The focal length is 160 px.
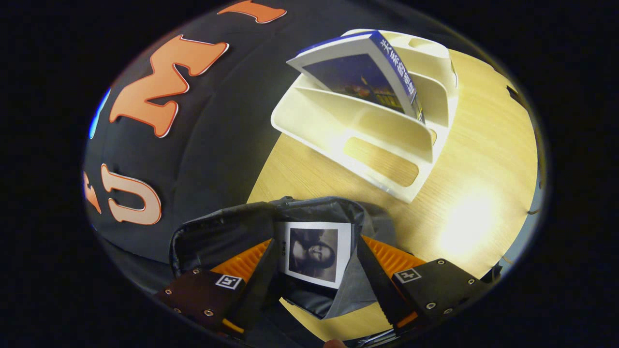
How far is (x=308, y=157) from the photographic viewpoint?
0.44m

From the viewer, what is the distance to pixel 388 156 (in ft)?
0.90

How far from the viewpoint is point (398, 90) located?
5.36 inches

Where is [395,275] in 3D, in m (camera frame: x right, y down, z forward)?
(0.051, 0.067, 0.064)

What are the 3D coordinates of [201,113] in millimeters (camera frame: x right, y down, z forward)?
(-330, -221, 336)

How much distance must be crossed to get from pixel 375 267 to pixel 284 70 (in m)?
0.62

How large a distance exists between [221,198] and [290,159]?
0.36 m

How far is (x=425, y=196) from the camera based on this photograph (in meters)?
0.22

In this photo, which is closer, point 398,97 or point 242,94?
point 398,97

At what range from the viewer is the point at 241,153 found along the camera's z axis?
0.53m

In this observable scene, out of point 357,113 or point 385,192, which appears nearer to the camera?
point 357,113

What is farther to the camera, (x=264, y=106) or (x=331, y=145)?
(x=264, y=106)

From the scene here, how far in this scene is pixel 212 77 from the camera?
28.3 centimetres

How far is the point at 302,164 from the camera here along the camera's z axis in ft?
1.47

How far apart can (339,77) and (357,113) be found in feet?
0.24

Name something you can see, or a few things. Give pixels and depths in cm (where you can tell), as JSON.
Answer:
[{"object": "bookshelf", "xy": [387, 144], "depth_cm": 27.3}, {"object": "table", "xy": [474, 159]}, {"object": "schoolbag", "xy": [227, 231]}, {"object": "book", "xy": [314, 253]}]

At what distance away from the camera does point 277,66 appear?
15.32 inches

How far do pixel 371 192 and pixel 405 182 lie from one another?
74 millimetres
